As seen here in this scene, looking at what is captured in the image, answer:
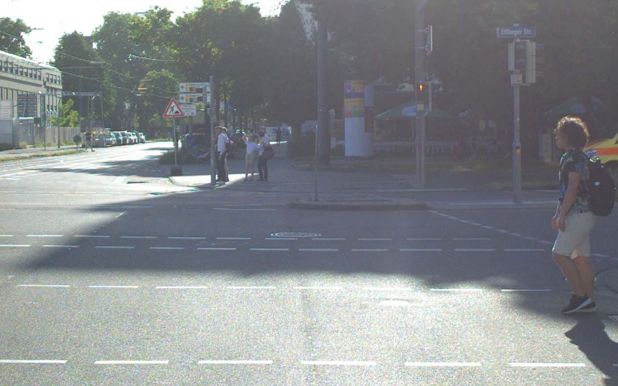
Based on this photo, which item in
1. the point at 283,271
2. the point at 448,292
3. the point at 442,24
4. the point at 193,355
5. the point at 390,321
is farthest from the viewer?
the point at 442,24

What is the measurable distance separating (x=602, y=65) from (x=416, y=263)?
98.0 ft

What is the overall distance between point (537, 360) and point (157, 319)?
361 cm

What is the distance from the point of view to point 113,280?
16395 mm

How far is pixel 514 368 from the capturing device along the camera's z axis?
10424 mm

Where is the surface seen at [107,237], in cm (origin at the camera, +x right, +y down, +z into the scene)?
(-299, 66, 2246)

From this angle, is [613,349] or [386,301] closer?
[613,349]

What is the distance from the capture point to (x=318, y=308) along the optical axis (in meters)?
14.0

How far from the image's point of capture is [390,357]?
1094 cm

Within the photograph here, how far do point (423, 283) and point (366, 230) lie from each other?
799 centimetres

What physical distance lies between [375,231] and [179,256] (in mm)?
5233

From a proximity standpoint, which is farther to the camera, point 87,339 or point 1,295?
point 1,295

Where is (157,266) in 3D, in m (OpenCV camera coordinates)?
(-1.82, 0.88, 18.23)

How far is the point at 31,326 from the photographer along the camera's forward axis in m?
12.5

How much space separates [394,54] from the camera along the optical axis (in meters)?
49.5

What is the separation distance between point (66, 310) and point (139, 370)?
3677 mm

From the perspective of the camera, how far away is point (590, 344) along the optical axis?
38.6ft

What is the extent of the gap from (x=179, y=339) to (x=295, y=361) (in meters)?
1.40

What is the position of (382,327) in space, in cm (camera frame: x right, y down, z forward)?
(61, 112, 1269)

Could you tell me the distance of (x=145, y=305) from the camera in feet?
46.6

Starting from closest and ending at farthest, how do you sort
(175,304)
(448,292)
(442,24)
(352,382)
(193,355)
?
(352,382), (193,355), (175,304), (448,292), (442,24)

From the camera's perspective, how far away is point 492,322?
1309 cm
